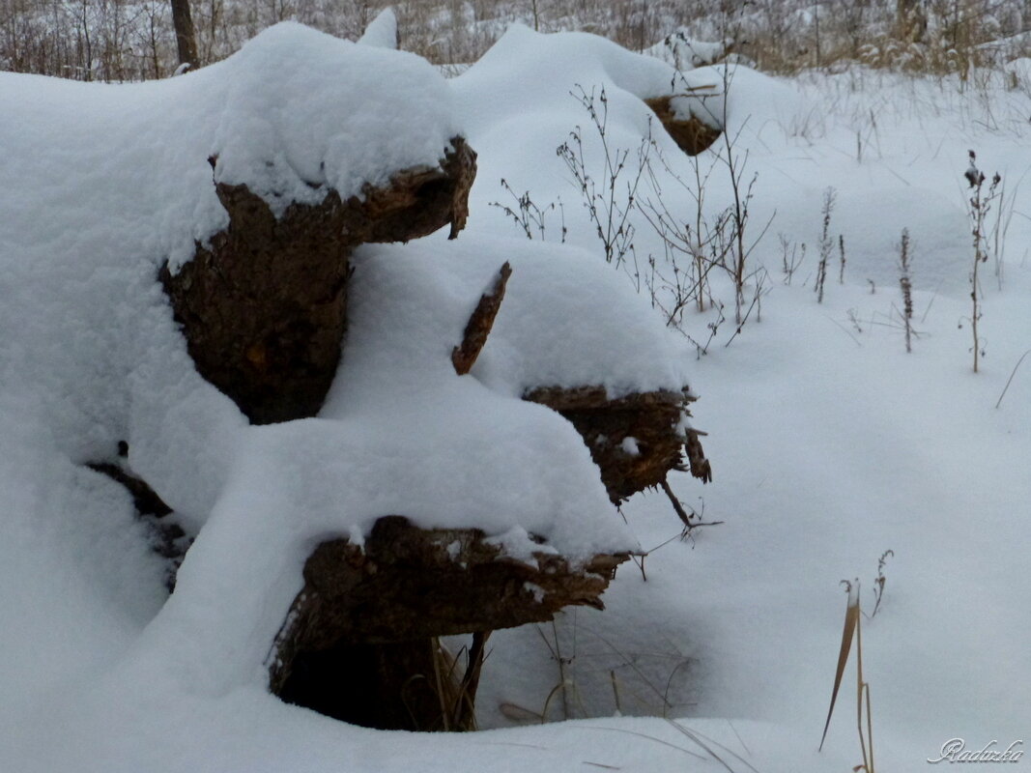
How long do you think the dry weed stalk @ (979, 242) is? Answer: 0.59 m
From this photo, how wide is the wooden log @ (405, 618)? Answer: 0.34 m
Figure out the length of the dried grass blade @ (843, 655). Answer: 0.22 m
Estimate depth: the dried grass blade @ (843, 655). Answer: 1.66 m
